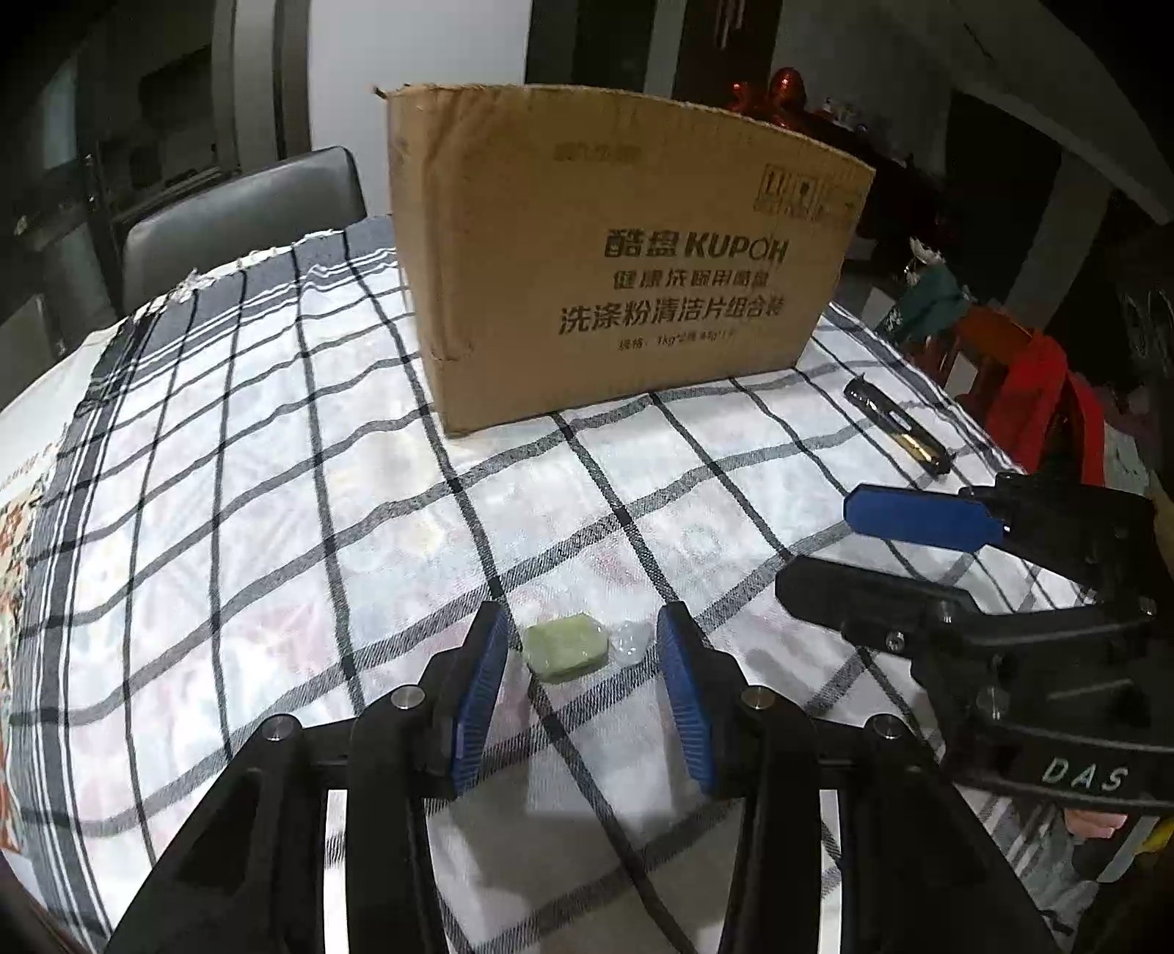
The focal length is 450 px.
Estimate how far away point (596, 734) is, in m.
0.128
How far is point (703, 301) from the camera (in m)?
0.194
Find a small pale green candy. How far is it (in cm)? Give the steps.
Position in the image: (564, 647)
Opposite edges: (525, 657), (607, 637)
Apparent size = √((607 - 525)² + (657 - 637)²) = 84 px
True size ≈ 2.7 cm
Depth = focal length × true size / apparent size = 450 × 2.7 / 84 = 14.5 cm
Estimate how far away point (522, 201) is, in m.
0.125
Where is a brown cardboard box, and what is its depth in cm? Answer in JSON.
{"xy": [588, 243], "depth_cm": 14.8}
